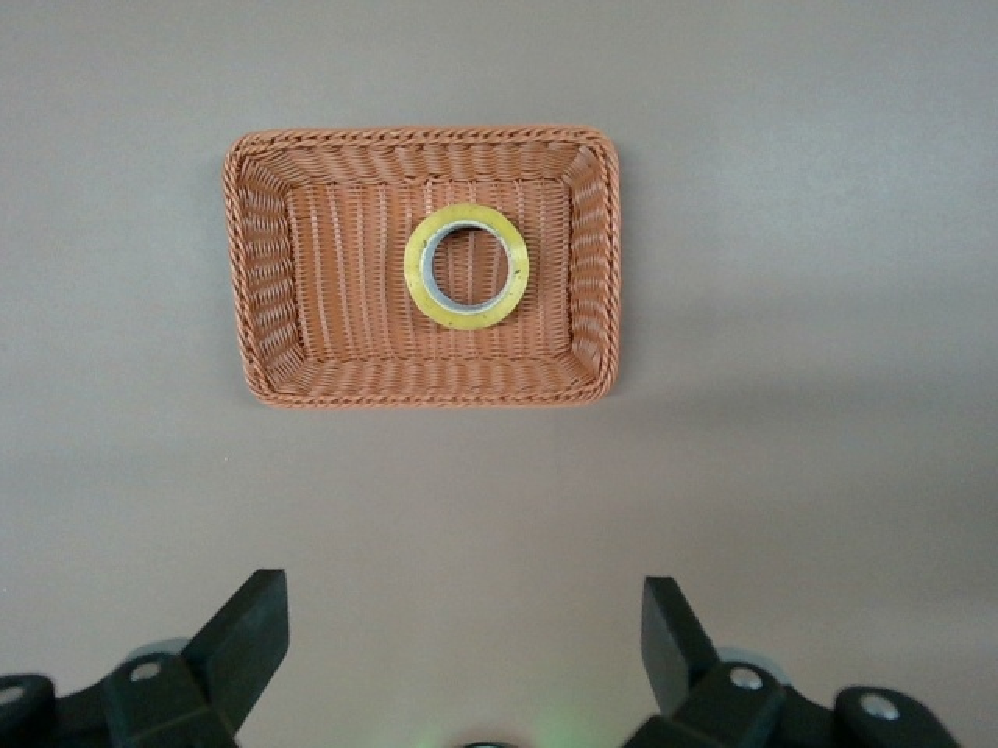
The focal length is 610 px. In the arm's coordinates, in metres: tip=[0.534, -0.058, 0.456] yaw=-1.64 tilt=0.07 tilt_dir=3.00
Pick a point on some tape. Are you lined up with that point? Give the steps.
Tape: at (456, 315)
Going straight down, the gripper lands at: (495, 375)
Gap right in the picture ≈ -0.035 m
Gap up in the picture ≈ 0.060 m
Picture right, in the arm's axes = (cos(yaw), sin(yaw)) = (cos(-1.64), sin(-1.64)) = (-0.069, -0.998)
Picture up, in the arm's axes = (-sin(yaw), cos(yaw)) = (0.998, -0.069)
Move = gap right * picture right + gap up * picture up = -0.035 * (-0.069, -0.998) + 0.060 * (0.998, -0.069) = (0.062, 0.031) m
New position = tip + move = (0.534, -0.058) + (0.062, 0.031) = (0.596, -0.027) m
Length of the move = sqrt(0.062^2 + 0.031^2) = 0.069 m
Lined up (within 0.02 m)? 0.069 >= 0.02, so no
